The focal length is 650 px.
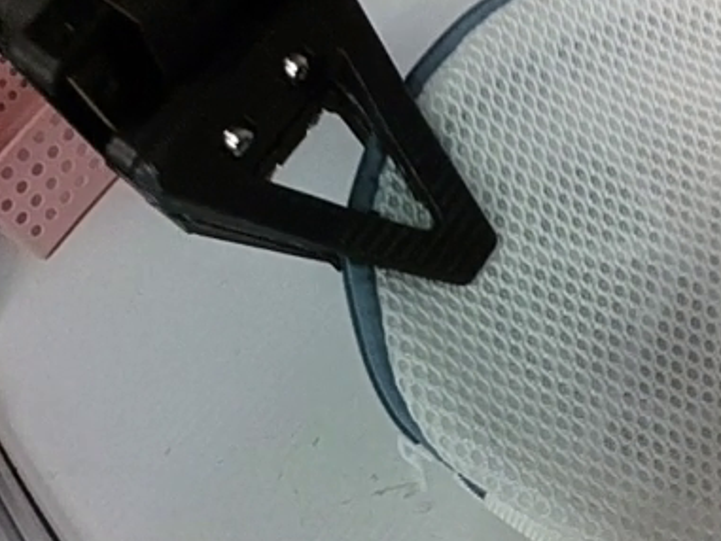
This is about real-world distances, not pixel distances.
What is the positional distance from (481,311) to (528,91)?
57mm

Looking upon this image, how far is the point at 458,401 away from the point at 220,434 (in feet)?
0.64

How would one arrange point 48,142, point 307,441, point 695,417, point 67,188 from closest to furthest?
point 695,417
point 307,441
point 48,142
point 67,188

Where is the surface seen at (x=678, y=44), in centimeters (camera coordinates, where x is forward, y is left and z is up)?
(14.6, -8.0, 5.9)

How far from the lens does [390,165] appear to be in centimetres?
15.7

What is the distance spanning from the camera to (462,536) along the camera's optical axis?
0.24 meters

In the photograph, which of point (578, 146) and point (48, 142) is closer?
point (578, 146)

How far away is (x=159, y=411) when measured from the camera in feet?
1.06

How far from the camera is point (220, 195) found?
138mm

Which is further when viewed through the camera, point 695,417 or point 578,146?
point 578,146

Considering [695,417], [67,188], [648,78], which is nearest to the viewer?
[695,417]

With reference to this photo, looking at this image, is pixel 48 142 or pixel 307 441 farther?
pixel 48 142

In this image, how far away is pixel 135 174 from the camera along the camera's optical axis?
13.4 cm

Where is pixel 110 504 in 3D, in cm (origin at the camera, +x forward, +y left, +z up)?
(30.5, 13.1, -11.8)

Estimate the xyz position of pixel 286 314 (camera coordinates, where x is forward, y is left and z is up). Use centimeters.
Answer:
(32.7, 3.7, -2.2)

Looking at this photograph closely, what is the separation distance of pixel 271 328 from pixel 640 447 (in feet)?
0.74

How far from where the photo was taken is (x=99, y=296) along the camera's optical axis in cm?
38.2

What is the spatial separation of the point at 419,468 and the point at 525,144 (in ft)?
0.53

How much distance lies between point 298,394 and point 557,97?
196mm

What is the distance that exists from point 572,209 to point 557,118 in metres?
0.02

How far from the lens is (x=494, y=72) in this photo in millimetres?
158

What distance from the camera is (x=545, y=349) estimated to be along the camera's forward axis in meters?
0.14

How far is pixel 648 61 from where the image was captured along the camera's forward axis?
14.9 centimetres
